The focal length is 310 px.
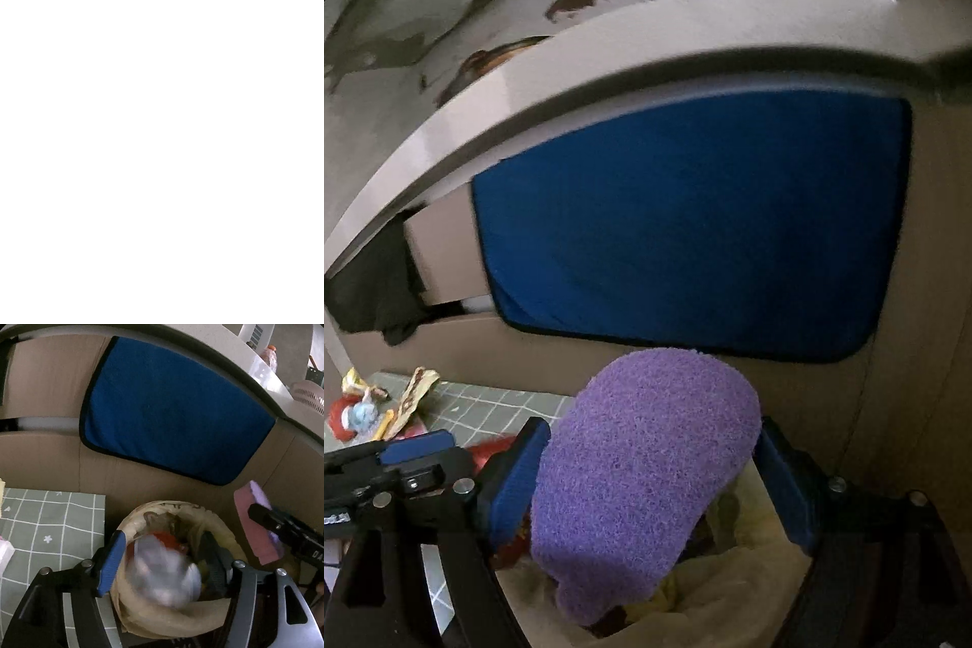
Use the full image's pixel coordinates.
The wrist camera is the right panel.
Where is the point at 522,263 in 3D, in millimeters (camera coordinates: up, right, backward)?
(57, -118, -272)

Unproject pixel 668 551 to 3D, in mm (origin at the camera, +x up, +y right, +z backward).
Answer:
(-69, 6, -77)

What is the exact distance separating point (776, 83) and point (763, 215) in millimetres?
104

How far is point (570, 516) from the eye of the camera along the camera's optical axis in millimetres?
81

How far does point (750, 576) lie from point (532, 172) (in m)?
0.325

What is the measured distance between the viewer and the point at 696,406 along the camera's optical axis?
0.326 feet

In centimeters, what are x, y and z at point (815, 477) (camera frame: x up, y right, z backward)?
(-4.3, 4.7, -7.1)

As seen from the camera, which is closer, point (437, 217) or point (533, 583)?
point (533, 583)

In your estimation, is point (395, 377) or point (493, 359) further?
point (395, 377)

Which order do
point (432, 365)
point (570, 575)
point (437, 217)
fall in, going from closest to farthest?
1. point (570, 575)
2. point (437, 217)
3. point (432, 365)

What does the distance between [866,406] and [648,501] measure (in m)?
0.278

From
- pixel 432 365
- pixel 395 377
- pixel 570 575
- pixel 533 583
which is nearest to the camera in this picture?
pixel 570 575

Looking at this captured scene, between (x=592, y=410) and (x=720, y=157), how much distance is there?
178 millimetres

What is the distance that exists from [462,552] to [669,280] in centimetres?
22.2

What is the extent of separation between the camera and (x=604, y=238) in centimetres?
23.9

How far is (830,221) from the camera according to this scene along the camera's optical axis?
0.600ft

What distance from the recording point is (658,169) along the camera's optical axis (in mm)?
202

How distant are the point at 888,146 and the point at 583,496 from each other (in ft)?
0.857

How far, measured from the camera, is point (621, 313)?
27.2 cm

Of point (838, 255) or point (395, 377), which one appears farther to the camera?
point (395, 377)

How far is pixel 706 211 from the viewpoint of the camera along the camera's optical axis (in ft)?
0.682

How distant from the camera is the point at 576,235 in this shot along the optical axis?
9.64 inches

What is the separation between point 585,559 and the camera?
0.073 m
